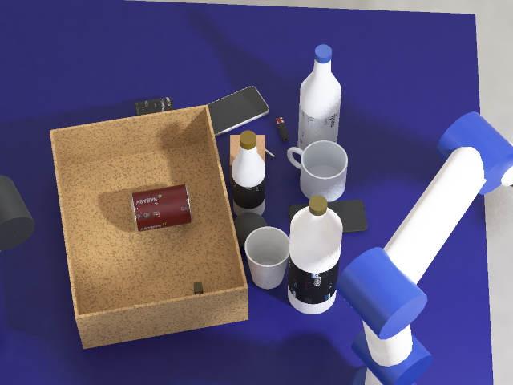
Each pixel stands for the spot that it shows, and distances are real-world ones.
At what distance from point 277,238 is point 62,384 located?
46.0 cm

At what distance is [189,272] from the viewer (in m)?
2.374

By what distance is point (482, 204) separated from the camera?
2454 millimetres

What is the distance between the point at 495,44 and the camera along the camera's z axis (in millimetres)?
3602

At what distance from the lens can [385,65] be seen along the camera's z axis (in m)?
2.634

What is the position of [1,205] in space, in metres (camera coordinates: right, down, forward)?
(-0.404, 0.021, 2.037)

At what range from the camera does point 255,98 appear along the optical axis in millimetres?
2580

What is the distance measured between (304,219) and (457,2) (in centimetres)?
174.4

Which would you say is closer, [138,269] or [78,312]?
[78,312]

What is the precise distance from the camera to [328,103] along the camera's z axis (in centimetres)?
234.6

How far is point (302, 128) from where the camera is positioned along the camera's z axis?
2435 mm

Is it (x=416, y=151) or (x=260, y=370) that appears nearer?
(x=260, y=370)

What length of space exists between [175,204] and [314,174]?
0.292 metres

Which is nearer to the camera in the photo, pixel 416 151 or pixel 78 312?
pixel 78 312

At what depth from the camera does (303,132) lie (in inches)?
96.14

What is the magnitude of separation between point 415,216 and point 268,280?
48.2 cm

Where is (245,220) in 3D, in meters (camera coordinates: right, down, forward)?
(-0.020, 0.052, 2.359)
